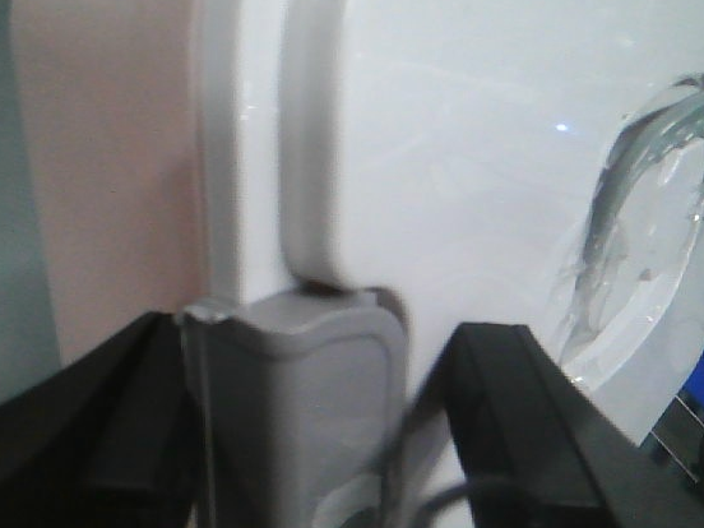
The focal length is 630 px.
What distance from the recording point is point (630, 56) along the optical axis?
0.14 metres

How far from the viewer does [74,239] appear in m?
0.12

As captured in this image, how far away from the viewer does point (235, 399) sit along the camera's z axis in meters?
0.09

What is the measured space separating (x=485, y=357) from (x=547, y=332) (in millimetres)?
80

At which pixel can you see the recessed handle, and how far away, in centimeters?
[647,216], 19.8 centimeters

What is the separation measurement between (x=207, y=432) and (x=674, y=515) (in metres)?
0.06

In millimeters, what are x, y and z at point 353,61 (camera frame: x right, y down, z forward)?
(0, -25, 78)

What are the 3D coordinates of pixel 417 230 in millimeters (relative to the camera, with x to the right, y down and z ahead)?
(11, -5, 102)

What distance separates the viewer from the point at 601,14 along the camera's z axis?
12.5 centimetres

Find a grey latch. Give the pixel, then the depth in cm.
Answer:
[296, 421], 9.0 cm

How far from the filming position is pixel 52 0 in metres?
0.10

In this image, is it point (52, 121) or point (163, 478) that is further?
point (52, 121)

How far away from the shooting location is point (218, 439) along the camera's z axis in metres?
0.10

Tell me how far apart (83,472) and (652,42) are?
5.77 inches

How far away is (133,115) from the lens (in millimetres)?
90

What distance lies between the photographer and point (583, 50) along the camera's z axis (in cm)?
12.6

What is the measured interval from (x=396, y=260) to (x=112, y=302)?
0.05m

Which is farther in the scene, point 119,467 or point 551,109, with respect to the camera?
point 551,109

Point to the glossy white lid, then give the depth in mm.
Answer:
(468, 139), 105 mm
